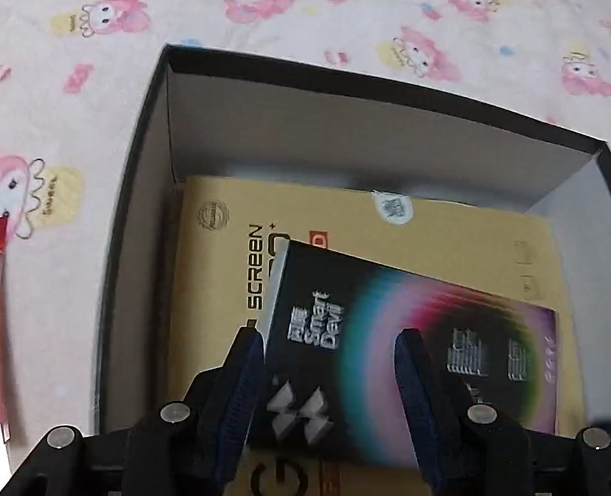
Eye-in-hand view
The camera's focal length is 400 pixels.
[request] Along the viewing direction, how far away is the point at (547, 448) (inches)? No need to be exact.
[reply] It's roughly 3 in from the lens.
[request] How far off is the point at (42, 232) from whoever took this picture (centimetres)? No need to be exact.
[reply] Its depth is about 20 cm.
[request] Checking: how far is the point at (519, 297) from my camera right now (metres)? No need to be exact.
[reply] 0.24 m, roughly.
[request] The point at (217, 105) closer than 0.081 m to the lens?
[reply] Nope
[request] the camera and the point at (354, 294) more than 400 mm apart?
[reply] Nope
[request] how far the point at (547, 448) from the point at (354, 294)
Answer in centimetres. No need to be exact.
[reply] It's about 13 cm.
